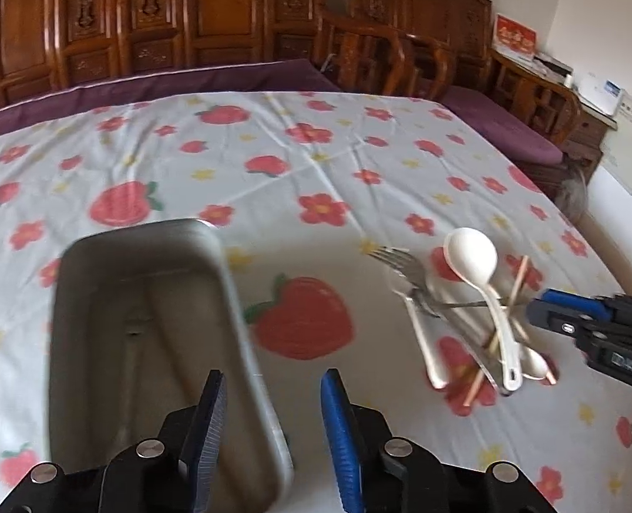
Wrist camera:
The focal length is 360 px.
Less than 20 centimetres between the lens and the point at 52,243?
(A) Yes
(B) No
B
